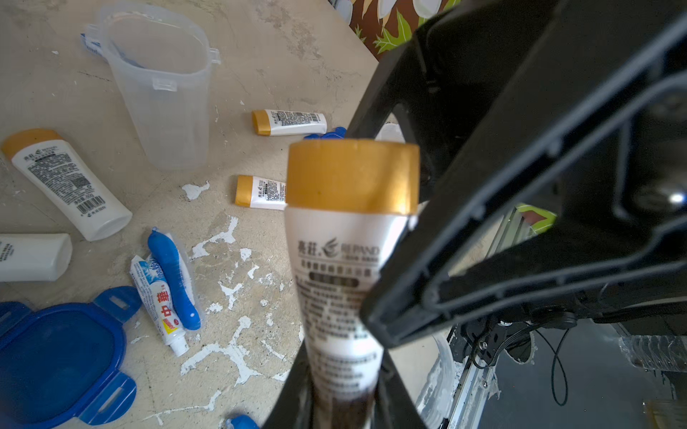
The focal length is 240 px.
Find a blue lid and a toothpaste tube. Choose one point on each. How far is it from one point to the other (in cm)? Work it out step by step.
Blue lid: pixel (63, 346), depth ≈ 20.1 cm
Toothpaste tube: pixel (146, 273), depth ≈ 23.8 cm
Difference across the image ≈ 6.3 cm
Depth difference = 23.8 − 20.1 = 3.7 cm
Straight-line distance = √(difference across the image² + depth difference²) = √(6.3² + 3.7²) = 7.3 cm
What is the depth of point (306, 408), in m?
0.059
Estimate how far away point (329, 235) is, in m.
0.062
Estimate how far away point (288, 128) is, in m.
0.380
